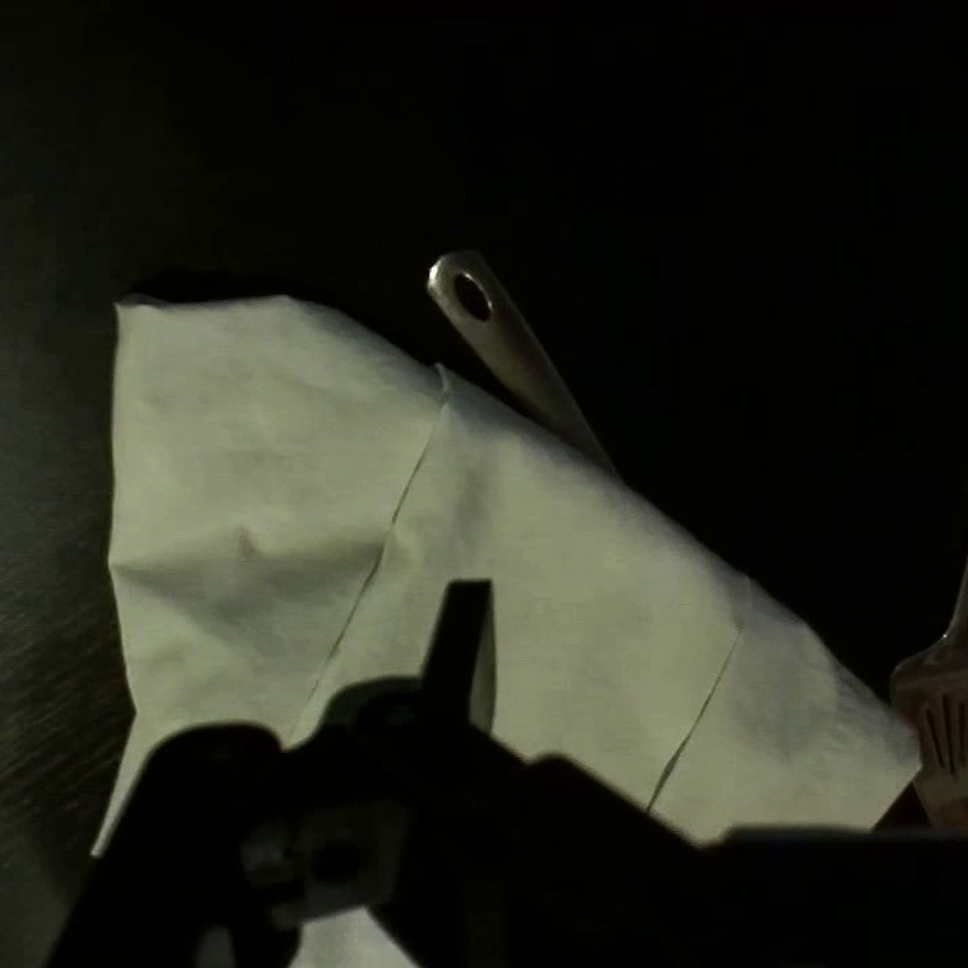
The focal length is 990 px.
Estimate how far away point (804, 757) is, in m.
0.410
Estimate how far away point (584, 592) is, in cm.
36.0
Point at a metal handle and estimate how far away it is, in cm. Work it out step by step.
Location: (520, 354)
Endpoints: (441, 256), (583, 455)
Apparent size = sqrt((583 - 441)^2 + (455 - 256)^2) = 244 px
Real size ≈ 8.5 cm
Depth = focal length * real size / apparent size = 990 * 8.5 / 244 = 34.5 cm
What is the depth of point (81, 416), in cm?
28.3
